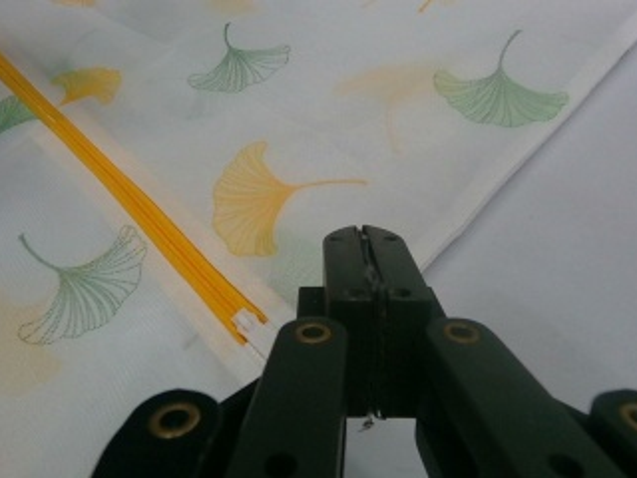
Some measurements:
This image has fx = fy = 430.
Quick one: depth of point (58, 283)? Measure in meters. Somewhere near 0.171 meters.
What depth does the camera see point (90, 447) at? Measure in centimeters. Somewhere near 13.5 centimeters.
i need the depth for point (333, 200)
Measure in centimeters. About 17.2 centimeters.
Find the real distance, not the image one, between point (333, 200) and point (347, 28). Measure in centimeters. About 11.7 centimeters apart.
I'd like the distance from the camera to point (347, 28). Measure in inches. Point (347, 28) sits about 9.2 inches away.
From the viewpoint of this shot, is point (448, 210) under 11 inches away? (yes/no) Yes.
